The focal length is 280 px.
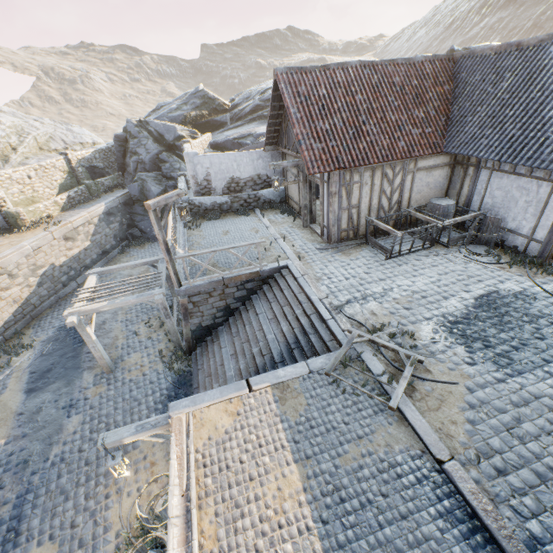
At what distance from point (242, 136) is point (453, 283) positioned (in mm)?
19285

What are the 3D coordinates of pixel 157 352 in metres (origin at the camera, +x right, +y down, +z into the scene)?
(-4.98, 3.17, 11.59)

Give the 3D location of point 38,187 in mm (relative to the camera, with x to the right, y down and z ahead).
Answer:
(-15349, -5766, 17828)

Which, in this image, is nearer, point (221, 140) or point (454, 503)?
point (454, 503)

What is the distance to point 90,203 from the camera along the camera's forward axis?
19.7 m

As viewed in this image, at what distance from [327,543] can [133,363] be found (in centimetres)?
980

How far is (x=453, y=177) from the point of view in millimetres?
11133

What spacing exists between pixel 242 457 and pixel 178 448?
1.21m

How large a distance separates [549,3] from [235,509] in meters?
102

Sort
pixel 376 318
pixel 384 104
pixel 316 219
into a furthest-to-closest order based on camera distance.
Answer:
pixel 316 219
pixel 384 104
pixel 376 318

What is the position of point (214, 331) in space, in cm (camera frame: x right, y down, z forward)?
(-245, 217, 1095)

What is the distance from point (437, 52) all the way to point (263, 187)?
9893 cm

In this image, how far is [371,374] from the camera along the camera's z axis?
5.81 meters

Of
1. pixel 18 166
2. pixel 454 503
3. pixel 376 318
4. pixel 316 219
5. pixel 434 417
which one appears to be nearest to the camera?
pixel 454 503

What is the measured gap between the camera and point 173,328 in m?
10.7

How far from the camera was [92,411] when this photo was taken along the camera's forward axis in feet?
31.2

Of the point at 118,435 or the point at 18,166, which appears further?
the point at 18,166

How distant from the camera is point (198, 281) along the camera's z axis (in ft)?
31.2

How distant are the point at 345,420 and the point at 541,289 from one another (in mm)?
7086

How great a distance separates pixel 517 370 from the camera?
5777mm

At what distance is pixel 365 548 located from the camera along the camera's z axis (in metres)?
3.77

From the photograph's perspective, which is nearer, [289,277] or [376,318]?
[376,318]

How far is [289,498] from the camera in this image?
4312mm
